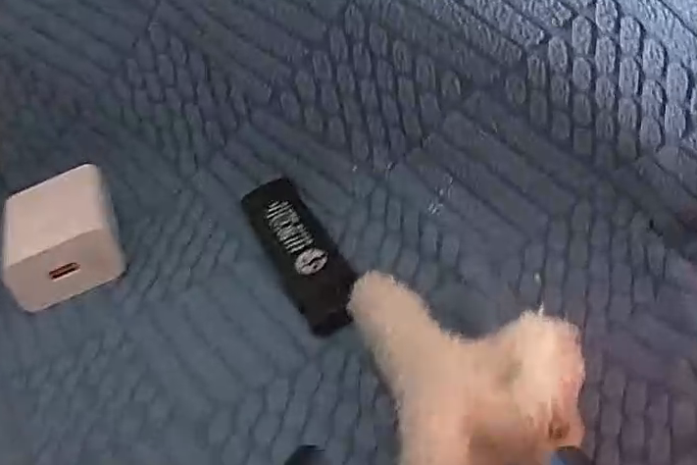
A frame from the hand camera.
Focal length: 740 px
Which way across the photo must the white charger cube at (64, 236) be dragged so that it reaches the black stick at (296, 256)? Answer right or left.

Right

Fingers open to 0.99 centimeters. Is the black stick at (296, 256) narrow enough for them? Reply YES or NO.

NO

